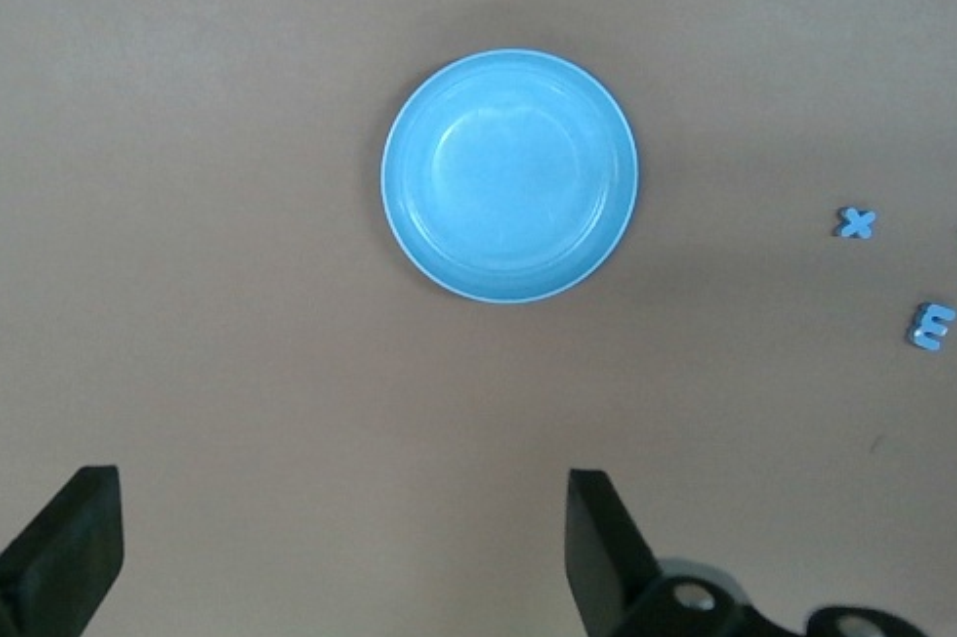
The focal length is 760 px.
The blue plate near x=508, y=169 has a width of 7.9 in.
